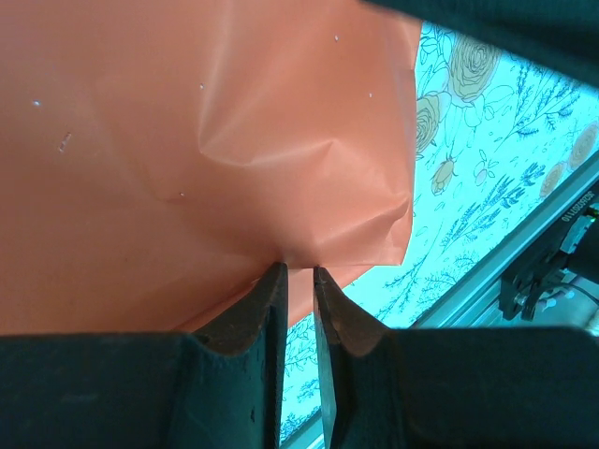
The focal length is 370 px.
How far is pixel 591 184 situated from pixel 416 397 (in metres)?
0.398

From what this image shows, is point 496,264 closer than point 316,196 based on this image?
No

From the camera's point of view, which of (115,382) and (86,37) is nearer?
(115,382)

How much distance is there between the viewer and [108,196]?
10.1cm

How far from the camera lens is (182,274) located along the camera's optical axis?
12.4cm

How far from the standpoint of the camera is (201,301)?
13.5 cm

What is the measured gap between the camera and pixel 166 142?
0.103 m

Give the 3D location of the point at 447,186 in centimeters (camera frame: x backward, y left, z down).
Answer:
(-19.6, -8.2, -2.1)

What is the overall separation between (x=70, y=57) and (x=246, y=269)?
0.280ft

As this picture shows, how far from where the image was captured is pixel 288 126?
0.395 feet

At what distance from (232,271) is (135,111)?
0.213 ft

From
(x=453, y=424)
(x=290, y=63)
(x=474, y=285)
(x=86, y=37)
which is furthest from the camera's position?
(x=474, y=285)

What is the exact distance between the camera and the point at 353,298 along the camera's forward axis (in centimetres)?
19.2

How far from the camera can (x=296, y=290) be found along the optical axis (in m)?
0.159

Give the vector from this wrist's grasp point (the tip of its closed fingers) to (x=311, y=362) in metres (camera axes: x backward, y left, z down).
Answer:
(-0.046, -0.007, 0.055)

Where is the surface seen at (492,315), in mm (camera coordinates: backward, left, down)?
(-334, -181, 83)

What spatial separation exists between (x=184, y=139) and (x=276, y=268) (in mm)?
57

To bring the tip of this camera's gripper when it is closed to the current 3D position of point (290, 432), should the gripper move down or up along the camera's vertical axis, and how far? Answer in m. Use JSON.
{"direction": "down", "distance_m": 0.105}

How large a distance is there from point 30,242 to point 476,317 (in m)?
0.323

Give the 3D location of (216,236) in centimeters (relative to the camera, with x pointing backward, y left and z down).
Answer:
(-12.5, 2.7, 0.4)

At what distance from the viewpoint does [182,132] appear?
10.4cm

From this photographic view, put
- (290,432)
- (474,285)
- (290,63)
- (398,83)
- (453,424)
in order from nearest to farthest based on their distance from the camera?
1. (453,424)
2. (290,63)
3. (398,83)
4. (290,432)
5. (474,285)

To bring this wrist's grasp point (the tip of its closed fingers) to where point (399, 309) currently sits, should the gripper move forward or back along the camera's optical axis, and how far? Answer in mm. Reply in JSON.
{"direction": "forward", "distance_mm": 76}

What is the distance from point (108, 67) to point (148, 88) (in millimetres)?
10

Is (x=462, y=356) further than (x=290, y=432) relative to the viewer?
No

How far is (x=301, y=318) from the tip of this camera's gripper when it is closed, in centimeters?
3.3

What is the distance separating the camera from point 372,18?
0.387ft
